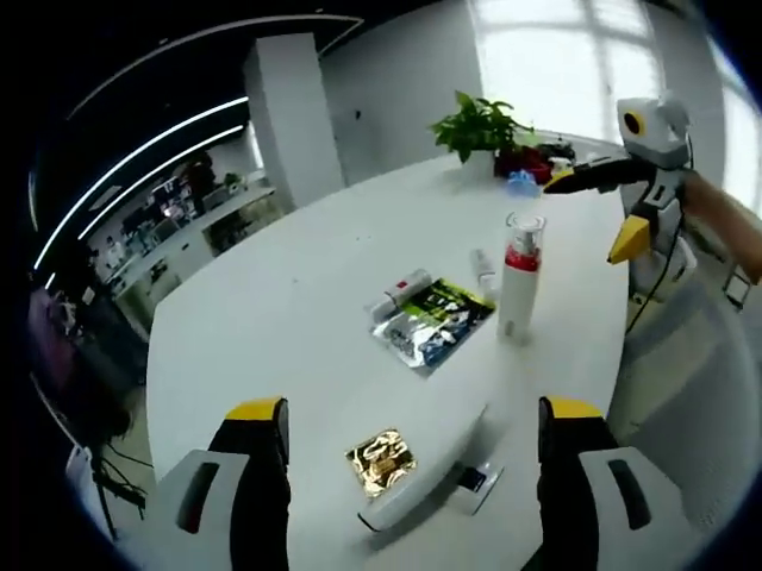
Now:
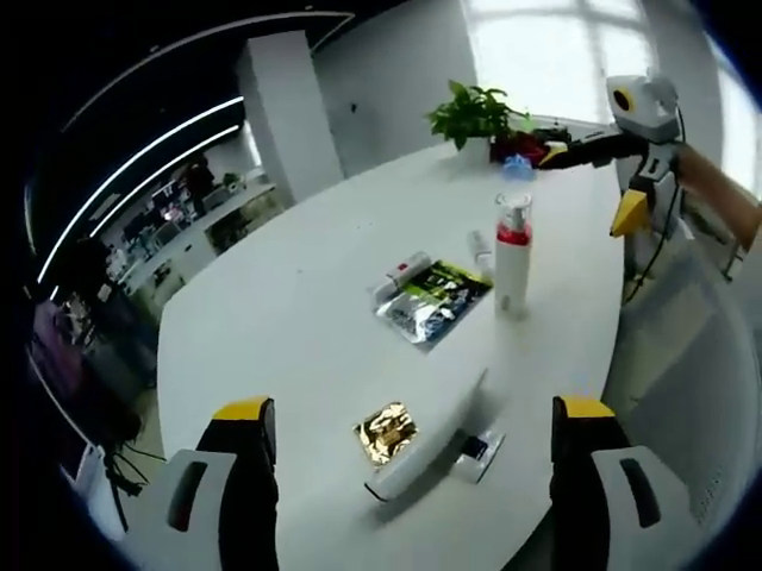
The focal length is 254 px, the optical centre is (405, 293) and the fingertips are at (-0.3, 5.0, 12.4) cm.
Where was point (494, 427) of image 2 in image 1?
[493, 458]
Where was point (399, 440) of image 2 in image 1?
[394, 469]
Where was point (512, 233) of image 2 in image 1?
[521, 258]
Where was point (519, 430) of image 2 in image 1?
[518, 458]
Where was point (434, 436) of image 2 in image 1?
[432, 468]
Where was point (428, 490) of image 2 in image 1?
[423, 520]
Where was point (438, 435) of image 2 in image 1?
[436, 468]
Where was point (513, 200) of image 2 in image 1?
[524, 223]
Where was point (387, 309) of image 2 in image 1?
[384, 329]
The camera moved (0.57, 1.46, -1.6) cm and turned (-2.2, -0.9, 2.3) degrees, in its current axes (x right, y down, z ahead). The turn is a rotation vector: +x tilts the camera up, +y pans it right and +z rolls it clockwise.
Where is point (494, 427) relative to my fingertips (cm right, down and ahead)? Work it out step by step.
Same point in image 1: (493, 458)
Lens distortion: too large to triangulate
Estimated depth ≈ 22.2 cm
Right of the camera ≈ 9.1 cm
Down from the camera ≈ 13.8 cm
Offset = (right, down, depth) - fingertips = (9.1, 13.8, 22.2) - (-0.3, 5.0, 12.4) = (9.4, 8.8, 9.8) cm
Between the fingers? no
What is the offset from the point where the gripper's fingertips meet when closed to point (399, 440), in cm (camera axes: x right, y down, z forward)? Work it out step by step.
Same point in image 1: (394, 469)
Lens distortion: too large to triangulate
Estimated depth ≈ 23.4 cm
Right of the camera ≈ -0.7 cm
Down from the camera ≈ 15.5 cm
Offset = (right, down, depth) - fingertips = (-0.7, 15.5, 23.4) - (-0.3, 5.0, 12.4) = (-0.4, 10.5, 11.0) cm
Between the fingers? no
